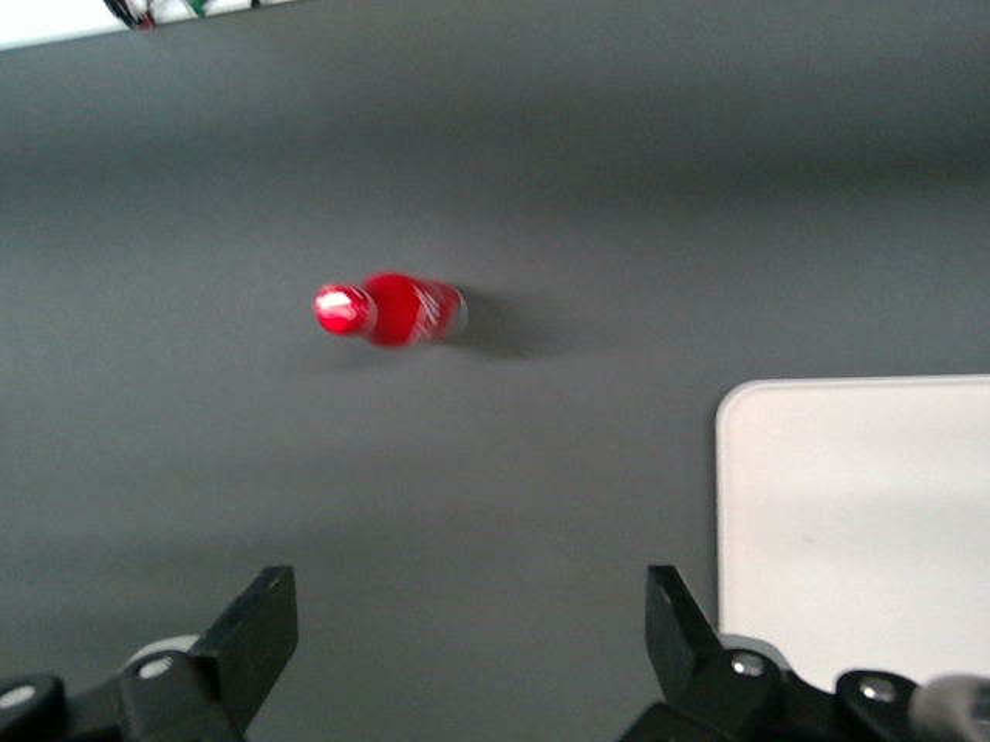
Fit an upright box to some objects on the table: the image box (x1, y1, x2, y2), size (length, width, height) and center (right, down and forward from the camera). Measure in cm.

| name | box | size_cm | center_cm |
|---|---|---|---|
| red bottle | [314, 274, 466, 348] | [4.8, 4.5, 18.2] | [-6.0, -4.1, 42.0] |

